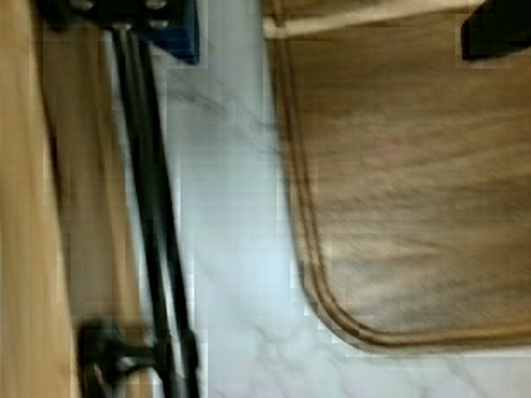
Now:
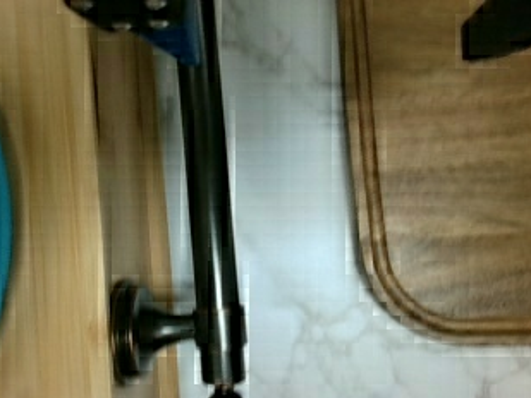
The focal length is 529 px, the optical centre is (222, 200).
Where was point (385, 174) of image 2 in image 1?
[318, 205]
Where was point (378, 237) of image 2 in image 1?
[316, 262]
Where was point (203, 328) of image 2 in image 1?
[162, 357]
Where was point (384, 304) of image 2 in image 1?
[326, 322]
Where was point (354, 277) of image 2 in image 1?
[301, 298]
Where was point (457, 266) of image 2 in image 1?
[386, 285]
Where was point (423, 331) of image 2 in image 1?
[359, 345]
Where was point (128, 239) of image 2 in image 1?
[93, 281]
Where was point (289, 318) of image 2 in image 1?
[245, 339]
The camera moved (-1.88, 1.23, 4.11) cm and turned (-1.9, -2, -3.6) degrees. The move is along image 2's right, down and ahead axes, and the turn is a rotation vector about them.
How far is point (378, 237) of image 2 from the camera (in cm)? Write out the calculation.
Same point in image 1: (316, 262)
Lens distortion: small
Without the rotation = (316, 262) rotated by (1.9, 2, 3.6) degrees = (331, 251)
Shift in x = 331 - 378 = -47 px
Pixels from centre = 331 - 222 = 109 px
Depth = (focal length * move right - pixels from centre * move ahead) / shift = (529 * (-1.88) - 109 * 4.11) / (-47) = (-994.52 - 447.99) / (-47) = -1442.51 / (-47) = 30.7 cm
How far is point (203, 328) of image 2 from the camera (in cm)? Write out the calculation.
Same point in image 1: (162, 357)
Lens distortion: small
Without the rotation = (162, 357) rotated by (1.9, 2, 3.6) degrees = (172, 334)
Shift in x = 172 - 203 = -31 px
Pixels from centre = 172 - 222 = -50 px
Depth = (focal length * move right - pixels from centre * move ahead) / shift = (529 * (-1.88) - (-50) * 4.11) / (-31) = (-994.52 - (-205.5)) / (-31) = -789.02 / (-31) = 25.5 cm
